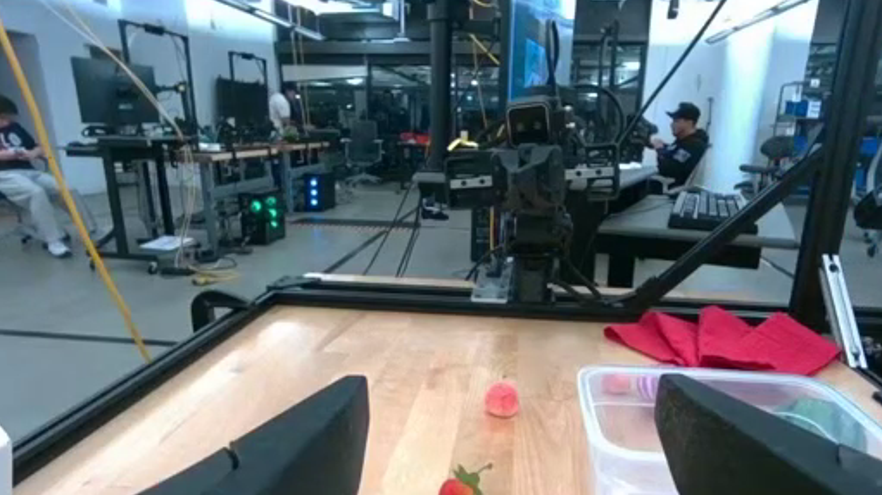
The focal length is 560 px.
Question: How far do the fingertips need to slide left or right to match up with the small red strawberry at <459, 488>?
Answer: 16 millimetres to the left

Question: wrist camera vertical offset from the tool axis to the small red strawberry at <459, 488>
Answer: 193 millimetres down

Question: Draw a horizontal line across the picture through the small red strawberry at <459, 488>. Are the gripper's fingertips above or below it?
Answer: above

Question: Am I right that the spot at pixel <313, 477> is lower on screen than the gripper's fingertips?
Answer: yes

